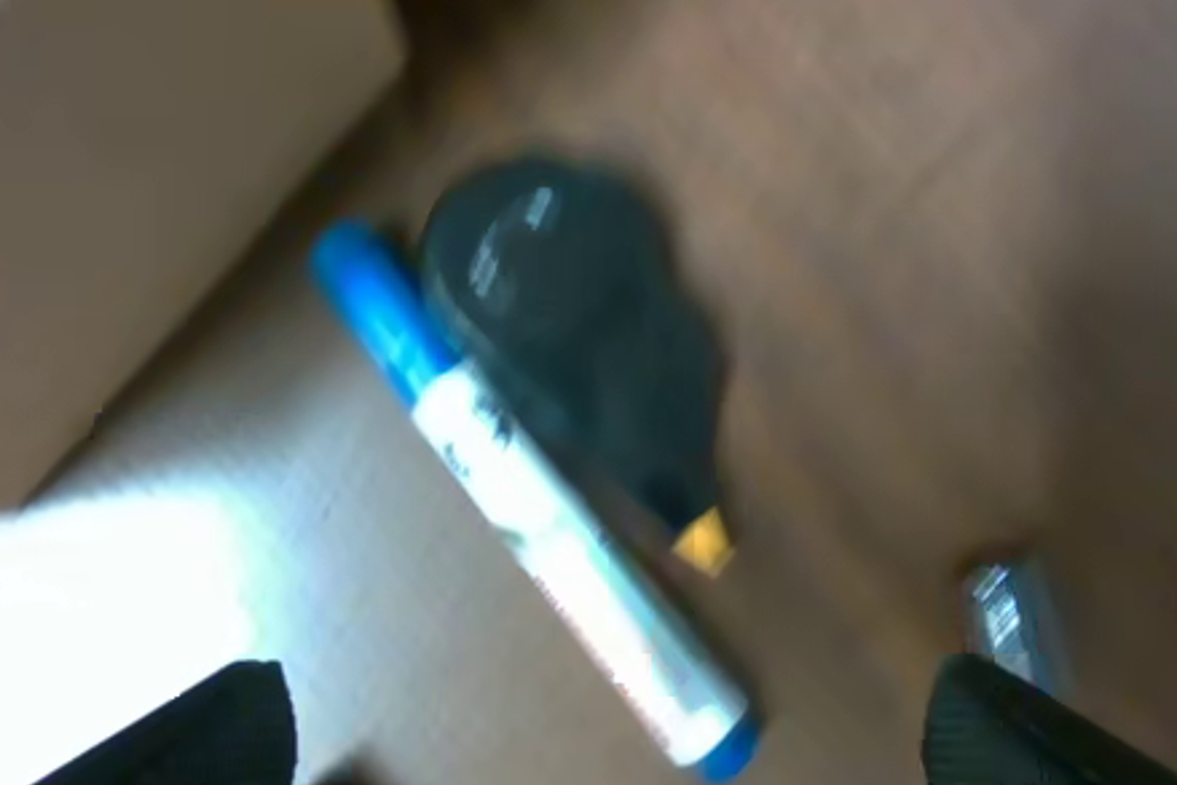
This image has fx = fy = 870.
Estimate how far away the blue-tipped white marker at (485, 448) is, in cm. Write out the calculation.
Actual size ≈ 14.0 cm
Edge pixels: (319, 240), (742, 770)
Size in pixels = sqrt((742 - 319)^2 + (770 - 240)^2) = 678 px
Depth = focal length * actual size / size in pixels = 870 * 14.0 / 678 = 18.0 cm
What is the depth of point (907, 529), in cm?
19.5
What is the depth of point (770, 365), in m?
0.195
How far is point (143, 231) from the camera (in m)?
0.151
